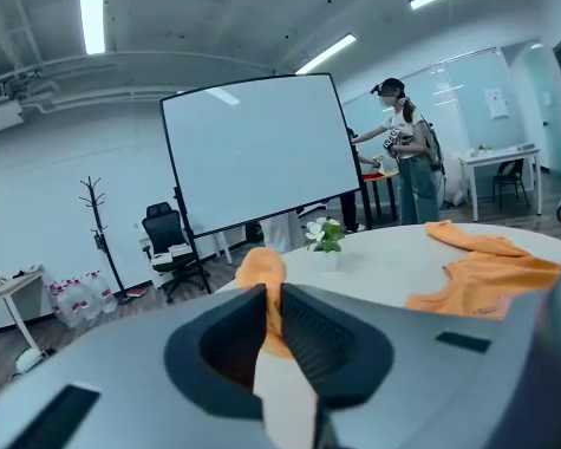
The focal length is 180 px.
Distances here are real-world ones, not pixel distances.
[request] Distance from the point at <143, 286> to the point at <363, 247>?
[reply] 284.7 centimetres
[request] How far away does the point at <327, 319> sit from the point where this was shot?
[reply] 7.4 centimetres
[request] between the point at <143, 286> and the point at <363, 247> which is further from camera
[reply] The point at <143, 286>
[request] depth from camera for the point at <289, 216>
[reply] 151.9 centimetres
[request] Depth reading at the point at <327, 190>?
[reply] 116.6 centimetres
